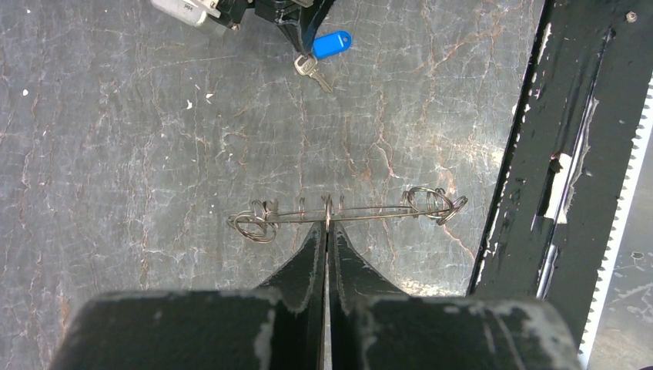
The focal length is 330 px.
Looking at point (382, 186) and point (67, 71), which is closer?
point (382, 186)

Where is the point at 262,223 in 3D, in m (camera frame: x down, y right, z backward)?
(0.042, -0.076, -0.367)

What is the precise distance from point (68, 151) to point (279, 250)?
27.5cm

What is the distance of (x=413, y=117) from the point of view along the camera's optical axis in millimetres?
360

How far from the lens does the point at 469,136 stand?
355mm

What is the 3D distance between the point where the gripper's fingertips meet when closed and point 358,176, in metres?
0.216

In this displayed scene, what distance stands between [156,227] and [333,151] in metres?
0.217

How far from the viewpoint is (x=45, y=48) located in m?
0.393

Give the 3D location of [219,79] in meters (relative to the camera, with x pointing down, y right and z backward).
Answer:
(-0.120, -0.128, -0.377)

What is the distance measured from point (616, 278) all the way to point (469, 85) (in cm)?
24.8

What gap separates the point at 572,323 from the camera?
1.107 feet

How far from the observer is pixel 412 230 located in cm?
35.6

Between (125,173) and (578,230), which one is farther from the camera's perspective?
(125,173)

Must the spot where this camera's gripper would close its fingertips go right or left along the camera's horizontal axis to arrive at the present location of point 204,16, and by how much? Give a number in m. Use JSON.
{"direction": "left", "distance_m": 0.070}

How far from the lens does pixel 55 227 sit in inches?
15.09

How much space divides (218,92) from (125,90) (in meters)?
0.112

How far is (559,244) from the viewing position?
34.1 centimetres

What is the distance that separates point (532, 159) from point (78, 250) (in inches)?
20.28

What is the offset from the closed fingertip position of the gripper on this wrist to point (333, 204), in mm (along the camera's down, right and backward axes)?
(2, 3, -213)

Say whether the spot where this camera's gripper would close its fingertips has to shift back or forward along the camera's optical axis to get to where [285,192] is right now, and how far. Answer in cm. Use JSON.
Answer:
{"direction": "forward", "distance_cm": 21.7}

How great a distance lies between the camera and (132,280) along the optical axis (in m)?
0.375

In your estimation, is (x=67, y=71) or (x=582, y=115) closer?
(x=582, y=115)

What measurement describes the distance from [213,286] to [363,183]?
20.1 cm

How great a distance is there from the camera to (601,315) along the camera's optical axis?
1.105 feet

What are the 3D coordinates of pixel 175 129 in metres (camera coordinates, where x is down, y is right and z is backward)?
(-0.065, -0.177, -0.378)
